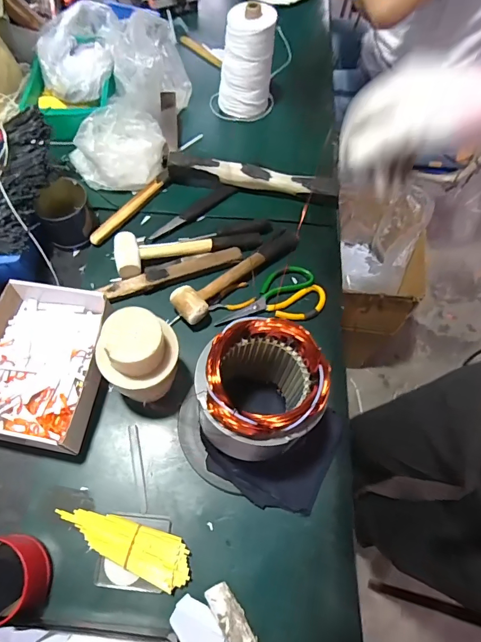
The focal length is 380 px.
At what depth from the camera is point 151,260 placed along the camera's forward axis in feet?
2.273

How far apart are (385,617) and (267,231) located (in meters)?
1.144

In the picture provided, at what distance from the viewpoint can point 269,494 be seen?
0.515 meters

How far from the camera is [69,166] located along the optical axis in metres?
0.808

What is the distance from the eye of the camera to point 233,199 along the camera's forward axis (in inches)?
32.05

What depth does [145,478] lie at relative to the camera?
1.711 feet

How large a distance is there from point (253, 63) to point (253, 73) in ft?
0.059

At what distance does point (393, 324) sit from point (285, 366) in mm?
723

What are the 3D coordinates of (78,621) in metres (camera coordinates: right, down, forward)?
(-0.210, 0.390, 0.412)

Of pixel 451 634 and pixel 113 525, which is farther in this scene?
pixel 451 634

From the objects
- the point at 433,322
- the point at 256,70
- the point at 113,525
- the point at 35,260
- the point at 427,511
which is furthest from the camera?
the point at 433,322

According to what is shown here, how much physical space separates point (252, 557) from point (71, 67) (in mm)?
974

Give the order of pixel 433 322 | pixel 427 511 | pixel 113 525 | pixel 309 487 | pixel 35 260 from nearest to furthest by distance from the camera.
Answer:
pixel 113 525 → pixel 309 487 → pixel 35 260 → pixel 427 511 → pixel 433 322

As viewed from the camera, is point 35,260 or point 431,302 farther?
point 431,302

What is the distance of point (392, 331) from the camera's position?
1.218 meters

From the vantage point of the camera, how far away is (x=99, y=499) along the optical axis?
0.496 metres

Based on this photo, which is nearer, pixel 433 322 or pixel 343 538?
pixel 343 538

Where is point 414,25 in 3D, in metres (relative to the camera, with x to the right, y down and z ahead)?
(0.377, -0.656, 1.083)

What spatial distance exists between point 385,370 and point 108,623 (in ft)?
4.221

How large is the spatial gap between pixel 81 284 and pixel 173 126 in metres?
0.405

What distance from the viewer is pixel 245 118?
2.997ft

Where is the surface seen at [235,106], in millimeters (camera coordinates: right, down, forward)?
(-27, -435, 894)

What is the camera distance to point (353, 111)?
40.7 cm
